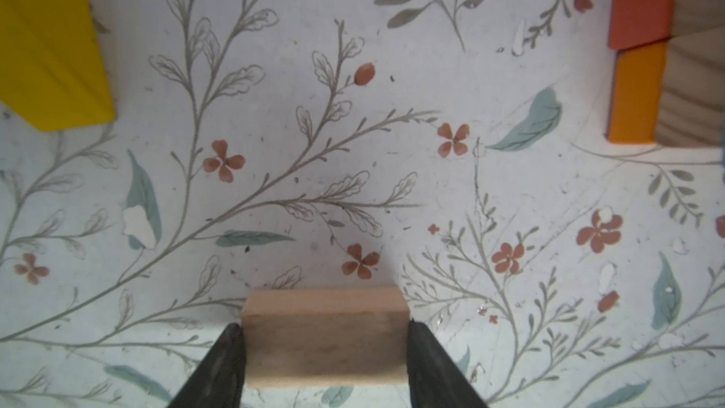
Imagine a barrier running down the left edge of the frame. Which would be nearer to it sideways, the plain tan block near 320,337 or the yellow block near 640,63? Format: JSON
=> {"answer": "the plain tan block"}
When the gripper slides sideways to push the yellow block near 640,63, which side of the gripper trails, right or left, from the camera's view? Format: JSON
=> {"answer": "left"}
